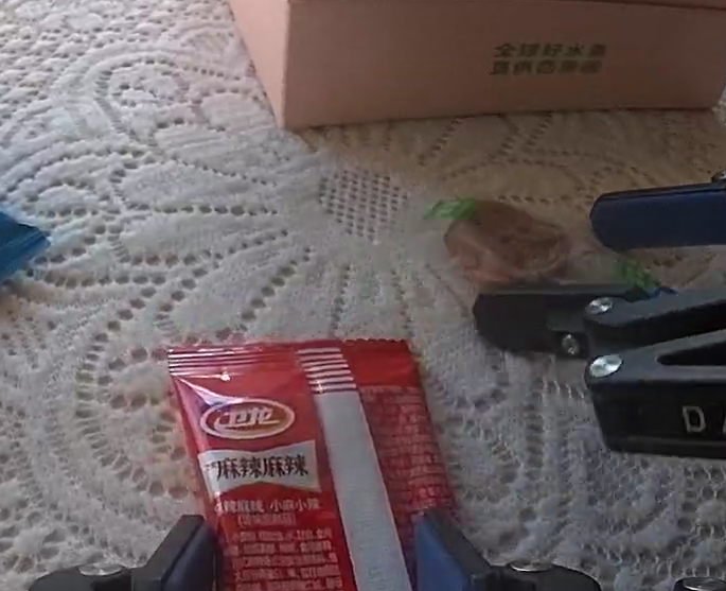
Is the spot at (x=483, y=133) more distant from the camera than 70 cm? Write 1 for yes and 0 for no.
0
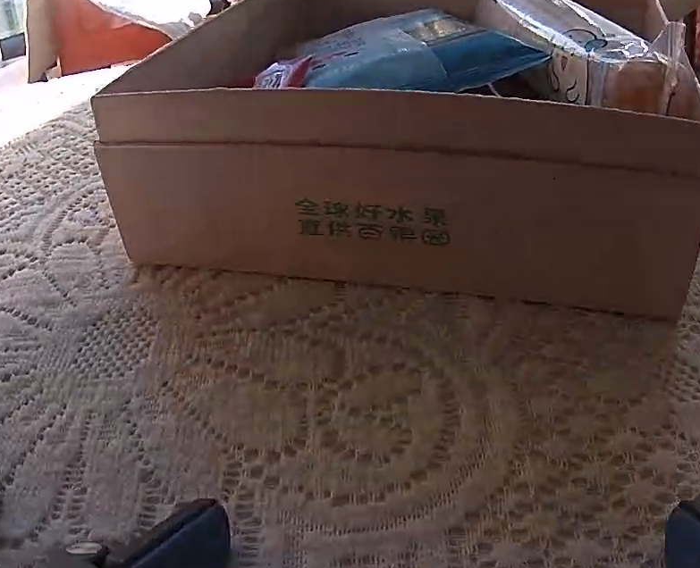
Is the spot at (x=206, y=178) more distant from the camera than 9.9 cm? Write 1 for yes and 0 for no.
1
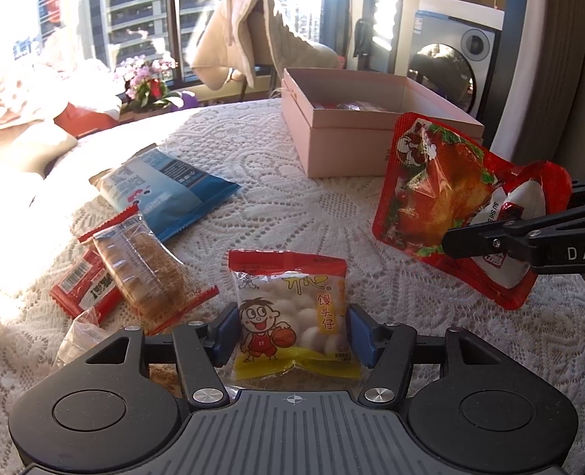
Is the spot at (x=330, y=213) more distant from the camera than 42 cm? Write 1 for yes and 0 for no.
0
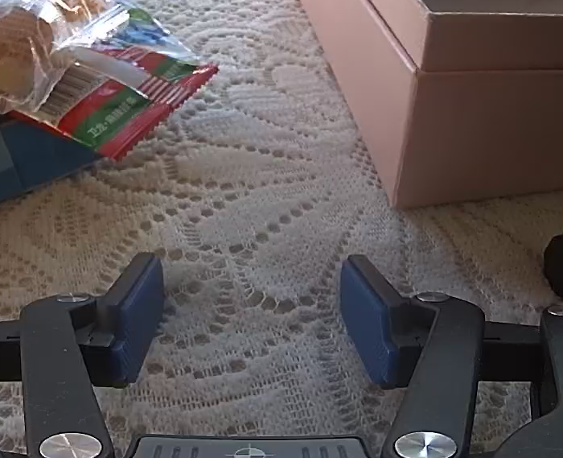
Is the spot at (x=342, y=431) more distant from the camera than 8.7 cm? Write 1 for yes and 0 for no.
1
